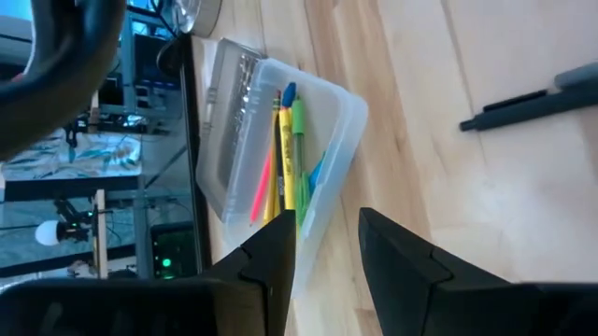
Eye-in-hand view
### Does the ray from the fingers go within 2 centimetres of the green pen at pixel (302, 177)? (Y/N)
N

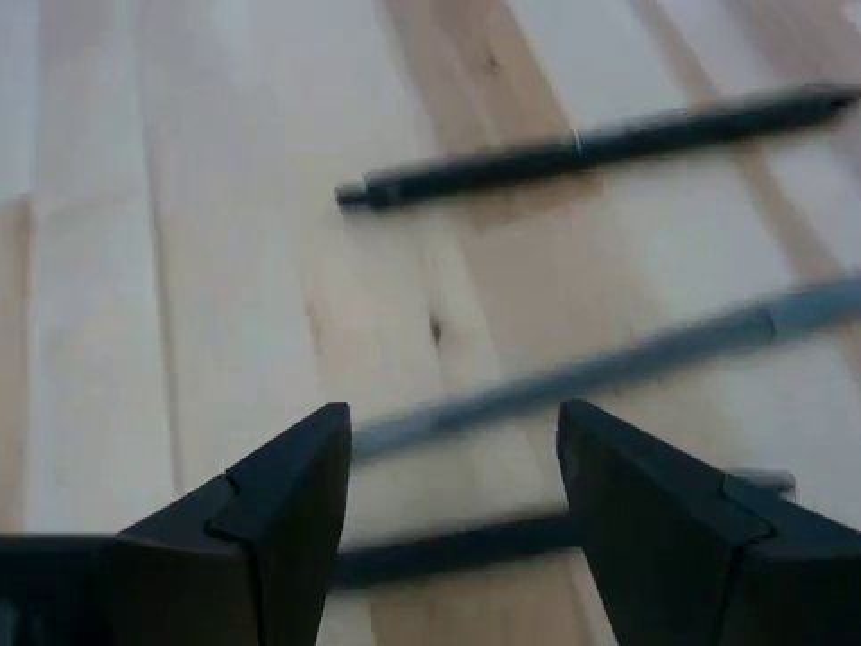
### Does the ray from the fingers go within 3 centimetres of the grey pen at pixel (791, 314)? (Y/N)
N

